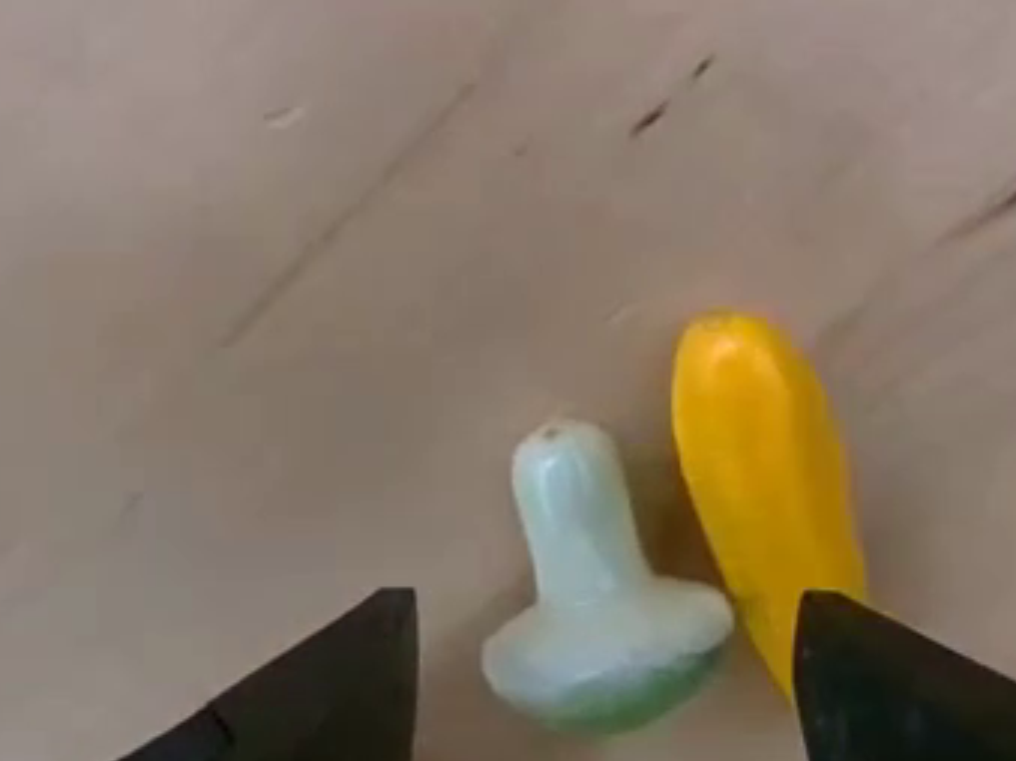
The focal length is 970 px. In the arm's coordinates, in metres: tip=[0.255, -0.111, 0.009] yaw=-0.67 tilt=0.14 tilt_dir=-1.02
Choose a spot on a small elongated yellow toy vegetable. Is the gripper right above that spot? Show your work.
Small elongated yellow toy vegetable: at (762, 456)
Spot straight below the gripper: (577, 633)
Offset right in the picture ≈ 0.021 m
Offset up in the picture ≈ 0.019 m
Picture right, in the arm's axes = (cos(yaw), sin(yaw)) = (cos(-0.67), sin(-0.67)) = (0.784, -0.621)
Picture up, in the arm's axes = (-sin(yaw), cos(yaw)) = (0.621, 0.784)
Move = offset right · picture right + offset up · picture up = 0.021 · (0.784, -0.621) + 0.019 · (0.621, 0.784) = (0.028, 0.002) m
Target = tip + move = (0.255, -0.111) + (0.028, 0.002) = (0.283, -0.109) m
Length of the move = √(0.028² + 0.002²) = 0.028 m
Lined up (within 0.02 m)? 0.028 ≥ 0.02, so no
